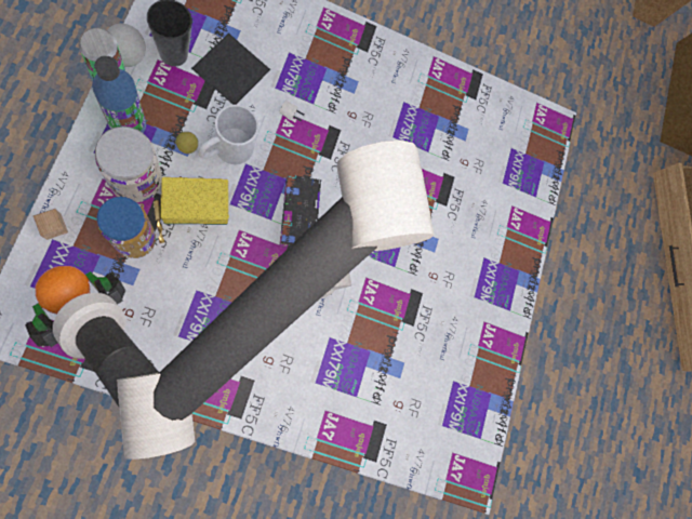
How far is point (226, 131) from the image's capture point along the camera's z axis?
2.718 ft

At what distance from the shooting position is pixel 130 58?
0.763 m

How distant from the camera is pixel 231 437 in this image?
1.370 metres

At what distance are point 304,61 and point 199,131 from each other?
0.243 m

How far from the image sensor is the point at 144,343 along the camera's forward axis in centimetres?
73.6

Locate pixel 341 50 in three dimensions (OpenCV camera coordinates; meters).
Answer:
(-0.012, -0.400, 0.923)

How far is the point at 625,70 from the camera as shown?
2.021m

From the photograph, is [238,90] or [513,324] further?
[513,324]

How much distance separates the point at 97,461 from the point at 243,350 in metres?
1.157

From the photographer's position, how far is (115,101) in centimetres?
66.2

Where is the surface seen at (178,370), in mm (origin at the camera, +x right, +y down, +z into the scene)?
(-144, 95, 402)

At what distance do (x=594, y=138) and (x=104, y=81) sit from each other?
5.960 feet

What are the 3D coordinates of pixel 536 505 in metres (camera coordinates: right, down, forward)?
(0.603, 0.786, 1.596)

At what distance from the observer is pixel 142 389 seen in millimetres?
408

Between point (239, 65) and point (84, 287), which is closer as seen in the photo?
point (84, 287)

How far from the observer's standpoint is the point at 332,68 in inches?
35.87

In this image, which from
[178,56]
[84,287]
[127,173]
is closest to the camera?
[84,287]

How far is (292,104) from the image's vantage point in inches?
33.72

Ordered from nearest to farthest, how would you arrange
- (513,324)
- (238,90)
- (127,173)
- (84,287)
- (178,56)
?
(84,287), (127,173), (178,56), (238,90), (513,324)

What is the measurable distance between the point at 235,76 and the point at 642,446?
1.787 meters

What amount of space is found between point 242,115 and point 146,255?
279 millimetres

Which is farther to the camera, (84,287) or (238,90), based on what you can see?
(238,90)

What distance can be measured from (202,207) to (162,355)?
0.801 ft
